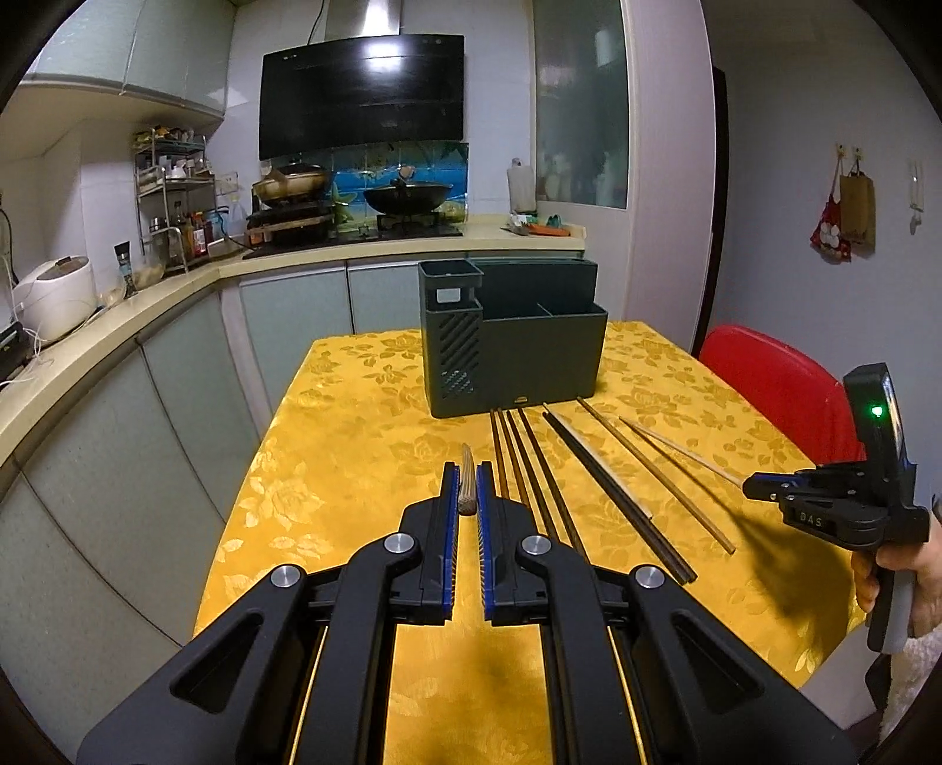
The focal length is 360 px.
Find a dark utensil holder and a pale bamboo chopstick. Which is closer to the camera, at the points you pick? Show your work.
Dark utensil holder: at (511, 333), depth ≈ 37.2 cm
Pale bamboo chopstick: at (672, 487), depth ≈ 29.9 cm
Compare the depths: 29.9 < 37.2
Answer: pale bamboo chopstick
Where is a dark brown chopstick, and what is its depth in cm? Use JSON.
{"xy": [649, 532], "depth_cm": 25.2}
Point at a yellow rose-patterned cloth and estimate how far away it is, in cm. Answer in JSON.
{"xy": [354, 447], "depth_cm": 36.0}
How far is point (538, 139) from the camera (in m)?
1.311
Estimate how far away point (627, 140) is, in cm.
72.9
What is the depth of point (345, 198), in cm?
134.1
